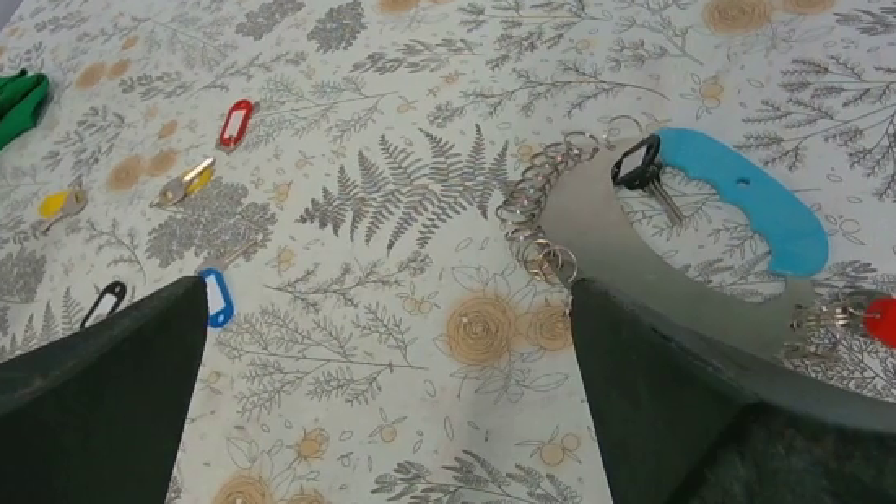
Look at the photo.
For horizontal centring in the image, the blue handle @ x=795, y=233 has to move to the left.
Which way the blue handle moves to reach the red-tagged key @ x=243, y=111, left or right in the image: left.
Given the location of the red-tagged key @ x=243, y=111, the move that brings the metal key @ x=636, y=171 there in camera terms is 10 inches to the left, 2 inches up and 7 inches forward.
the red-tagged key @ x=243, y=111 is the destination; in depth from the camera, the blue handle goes farther
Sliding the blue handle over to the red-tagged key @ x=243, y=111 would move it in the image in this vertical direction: up.
